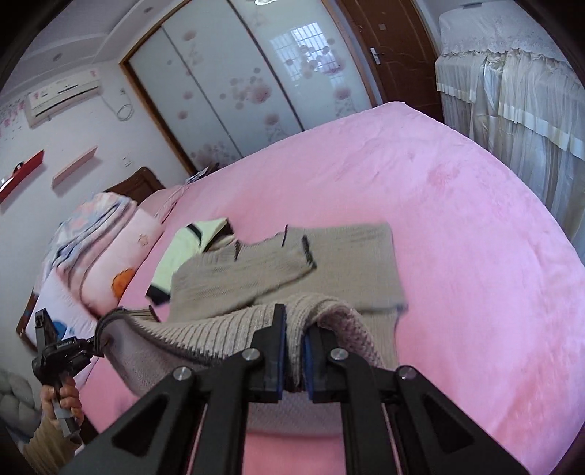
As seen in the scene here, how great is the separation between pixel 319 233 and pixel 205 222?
455mm

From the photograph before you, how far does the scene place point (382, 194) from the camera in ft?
1.62

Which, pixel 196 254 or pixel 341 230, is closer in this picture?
pixel 341 230

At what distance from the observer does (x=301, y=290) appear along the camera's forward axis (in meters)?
0.39

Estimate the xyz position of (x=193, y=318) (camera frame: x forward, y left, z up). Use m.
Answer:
(0.459, 0.227, -0.153)

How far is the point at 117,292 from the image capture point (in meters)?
0.78

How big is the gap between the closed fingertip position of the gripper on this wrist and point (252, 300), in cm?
31.3

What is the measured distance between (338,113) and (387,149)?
4.691ft

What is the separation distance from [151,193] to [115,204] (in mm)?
914

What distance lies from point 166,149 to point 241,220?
81.62 inches

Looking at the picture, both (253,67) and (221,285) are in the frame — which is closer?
(221,285)

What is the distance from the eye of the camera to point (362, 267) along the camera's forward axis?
364 mm

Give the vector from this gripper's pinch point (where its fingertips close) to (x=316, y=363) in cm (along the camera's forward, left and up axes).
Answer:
(-5.5, -0.7, -0.4)

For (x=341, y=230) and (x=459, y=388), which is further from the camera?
(x=341, y=230)

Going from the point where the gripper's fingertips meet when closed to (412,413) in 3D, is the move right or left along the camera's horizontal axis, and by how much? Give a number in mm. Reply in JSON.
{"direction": "right", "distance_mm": 33}

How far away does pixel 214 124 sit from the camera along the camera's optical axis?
1938 mm

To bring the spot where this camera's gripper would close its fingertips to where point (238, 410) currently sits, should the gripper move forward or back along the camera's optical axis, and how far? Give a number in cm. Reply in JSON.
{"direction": "back", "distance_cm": 7.9}

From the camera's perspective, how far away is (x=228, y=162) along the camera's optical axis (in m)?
2.26

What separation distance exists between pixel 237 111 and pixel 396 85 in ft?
5.97

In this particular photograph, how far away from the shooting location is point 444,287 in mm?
273

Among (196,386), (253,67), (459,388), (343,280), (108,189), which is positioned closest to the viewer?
(196,386)

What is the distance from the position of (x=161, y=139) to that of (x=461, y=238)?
272.1 centimetres

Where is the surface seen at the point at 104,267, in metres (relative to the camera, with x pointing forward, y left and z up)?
(0.754, 0.867, -0.071)

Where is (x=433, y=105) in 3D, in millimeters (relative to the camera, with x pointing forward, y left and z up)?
(1882, -1712, 1792)

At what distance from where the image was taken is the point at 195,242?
2.259 ft

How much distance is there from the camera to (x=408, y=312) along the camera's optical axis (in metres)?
0.28

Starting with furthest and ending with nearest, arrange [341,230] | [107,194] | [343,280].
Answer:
[107,194] > [341,230] > [343,280]
